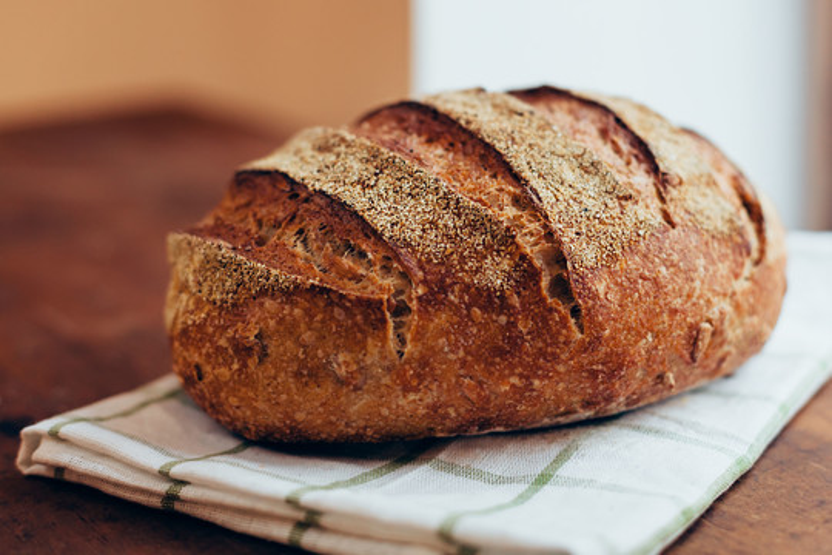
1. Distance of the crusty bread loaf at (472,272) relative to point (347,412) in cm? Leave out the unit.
6.8
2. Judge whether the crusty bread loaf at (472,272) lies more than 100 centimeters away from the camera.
no
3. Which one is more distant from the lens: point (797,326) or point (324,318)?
point (797,326)
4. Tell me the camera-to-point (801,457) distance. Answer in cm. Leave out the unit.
54.4
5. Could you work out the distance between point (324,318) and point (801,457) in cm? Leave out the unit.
18.7
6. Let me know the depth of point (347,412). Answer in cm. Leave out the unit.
52.2
